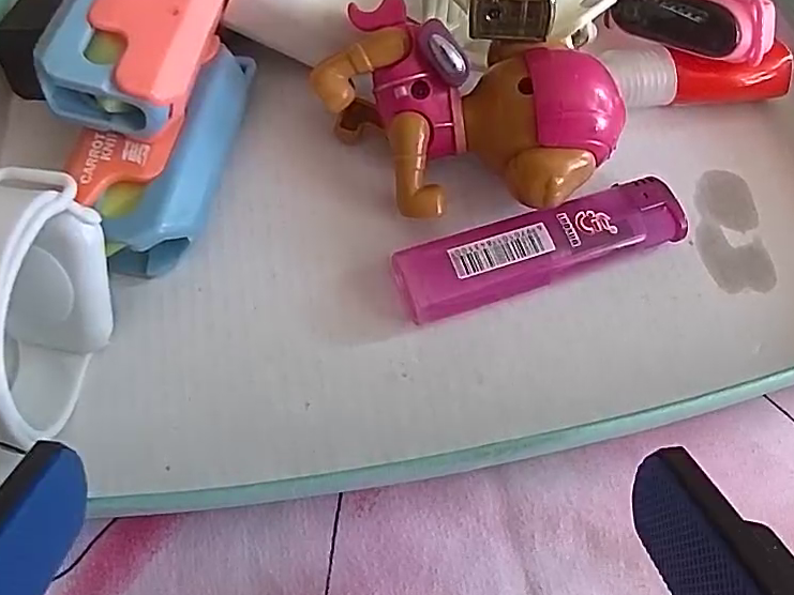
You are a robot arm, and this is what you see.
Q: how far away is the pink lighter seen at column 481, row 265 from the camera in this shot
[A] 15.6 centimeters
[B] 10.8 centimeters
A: [A]
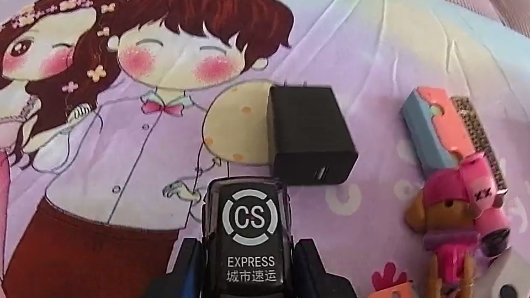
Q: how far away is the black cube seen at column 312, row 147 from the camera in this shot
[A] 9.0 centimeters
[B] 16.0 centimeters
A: [B]
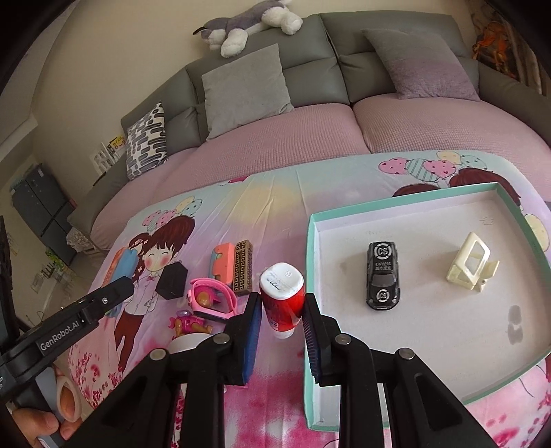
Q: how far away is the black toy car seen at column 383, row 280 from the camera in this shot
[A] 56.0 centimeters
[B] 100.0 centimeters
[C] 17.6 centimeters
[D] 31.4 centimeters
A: [C]
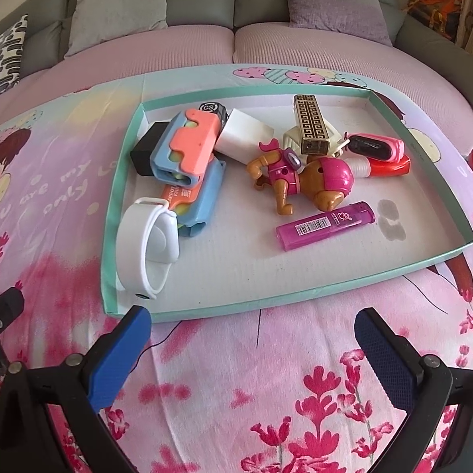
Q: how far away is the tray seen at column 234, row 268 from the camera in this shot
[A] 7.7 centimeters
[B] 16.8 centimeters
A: [B]
